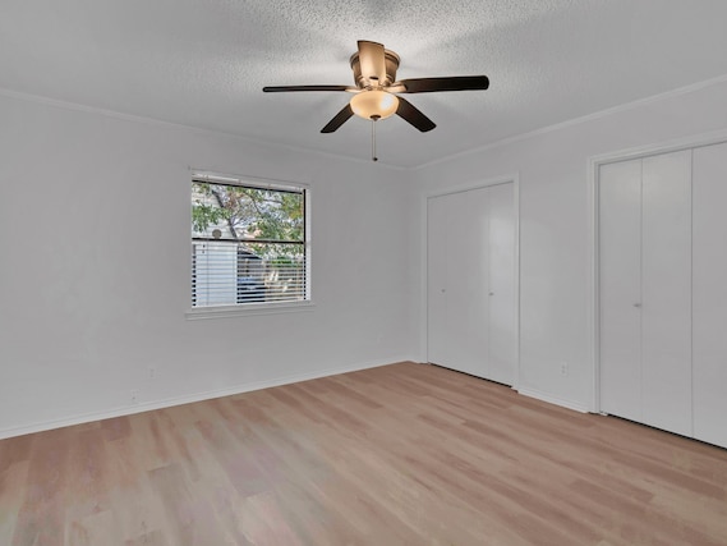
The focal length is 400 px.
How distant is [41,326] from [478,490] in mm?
3381

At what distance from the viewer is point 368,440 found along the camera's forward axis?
298 cm

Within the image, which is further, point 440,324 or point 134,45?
point 440,324

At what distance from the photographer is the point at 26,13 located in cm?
206

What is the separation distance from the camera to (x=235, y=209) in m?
4.12

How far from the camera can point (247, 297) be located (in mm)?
4174

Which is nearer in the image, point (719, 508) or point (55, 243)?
point (719, 508)

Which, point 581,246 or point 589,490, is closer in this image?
point 589,490

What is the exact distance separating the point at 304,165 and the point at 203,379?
246 centimetres

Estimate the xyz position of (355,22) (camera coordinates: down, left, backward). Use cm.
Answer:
(-132, 4, -212)

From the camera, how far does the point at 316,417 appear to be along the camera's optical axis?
135 inches

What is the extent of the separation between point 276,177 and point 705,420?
13.9 ft

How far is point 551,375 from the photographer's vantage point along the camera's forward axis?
3.80 metres

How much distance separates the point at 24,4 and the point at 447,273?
13.9ft

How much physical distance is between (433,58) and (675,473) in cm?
298

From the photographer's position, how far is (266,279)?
4.31 m

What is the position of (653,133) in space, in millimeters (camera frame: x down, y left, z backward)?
(-1075, -2238, -3093)

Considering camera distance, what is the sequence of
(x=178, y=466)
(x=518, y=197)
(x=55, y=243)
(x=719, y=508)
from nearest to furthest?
(x=719, y=508)
(x=178, y=466)
(x=55, y=243)
(x=518, y=197)

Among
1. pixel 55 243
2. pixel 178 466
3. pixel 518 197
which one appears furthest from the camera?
pixel 518 197

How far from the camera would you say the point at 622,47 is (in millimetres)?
2374

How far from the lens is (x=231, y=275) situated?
4092 mm

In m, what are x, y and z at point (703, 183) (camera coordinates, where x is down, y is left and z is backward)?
(-0.65, -2.45, -2.89)

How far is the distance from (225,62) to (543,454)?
10.9ft
